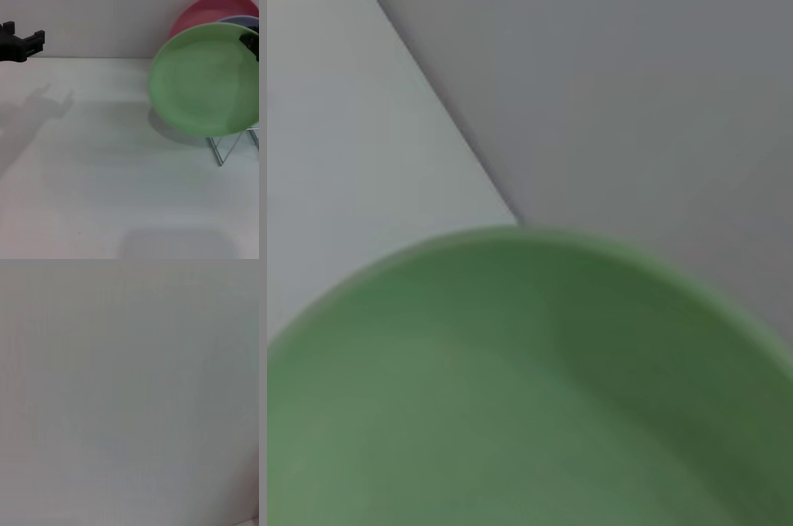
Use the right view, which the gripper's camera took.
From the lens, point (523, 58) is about 0.55m away.
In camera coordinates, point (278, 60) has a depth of 0.50m.
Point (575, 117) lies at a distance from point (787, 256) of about 0.11m.
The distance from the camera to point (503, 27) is 0.55m.
